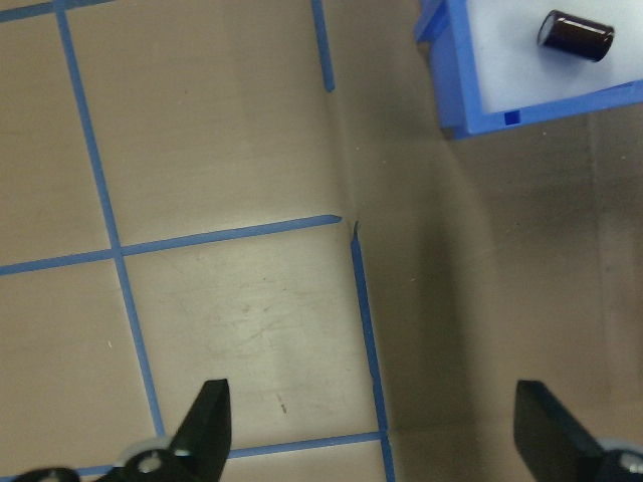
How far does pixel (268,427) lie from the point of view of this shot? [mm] 498mm
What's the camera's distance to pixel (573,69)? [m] 0.386m
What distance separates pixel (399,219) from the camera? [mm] 458mm
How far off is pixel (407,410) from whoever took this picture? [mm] 489mm
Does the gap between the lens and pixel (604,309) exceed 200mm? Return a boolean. true
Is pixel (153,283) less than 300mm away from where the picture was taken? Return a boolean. false
